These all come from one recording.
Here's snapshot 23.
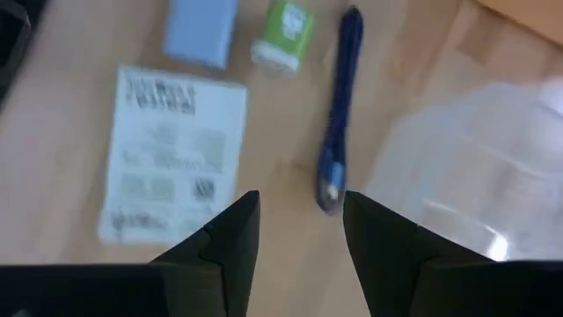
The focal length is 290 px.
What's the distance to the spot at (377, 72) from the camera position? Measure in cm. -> 22 cm.
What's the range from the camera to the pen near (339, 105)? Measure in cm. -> 21 cm.
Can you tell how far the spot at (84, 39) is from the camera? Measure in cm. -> 19 cm.
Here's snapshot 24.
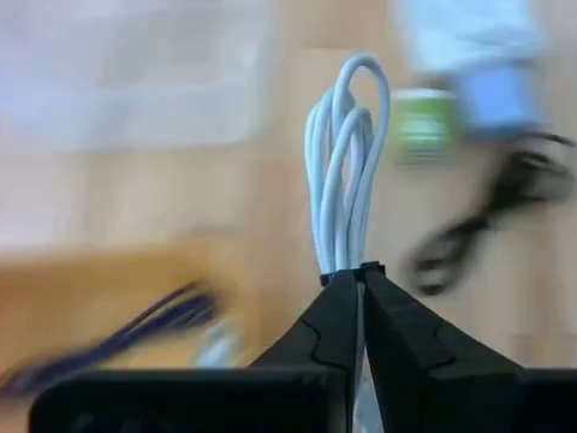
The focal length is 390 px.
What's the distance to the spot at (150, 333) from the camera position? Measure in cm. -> 26 cm.
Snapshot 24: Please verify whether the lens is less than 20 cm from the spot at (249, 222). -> No.
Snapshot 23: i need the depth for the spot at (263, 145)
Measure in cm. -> 21 cm.
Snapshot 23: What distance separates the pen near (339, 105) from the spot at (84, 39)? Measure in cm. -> 18 cm.
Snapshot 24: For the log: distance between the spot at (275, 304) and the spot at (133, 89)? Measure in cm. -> 20 cm.
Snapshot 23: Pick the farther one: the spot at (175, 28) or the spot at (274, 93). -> The spot at (274, 93).
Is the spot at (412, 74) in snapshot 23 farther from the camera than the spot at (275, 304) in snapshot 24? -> No.
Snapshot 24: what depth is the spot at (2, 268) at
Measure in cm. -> 29 cm.
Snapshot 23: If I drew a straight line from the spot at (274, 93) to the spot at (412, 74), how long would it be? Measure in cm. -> 11 cm.
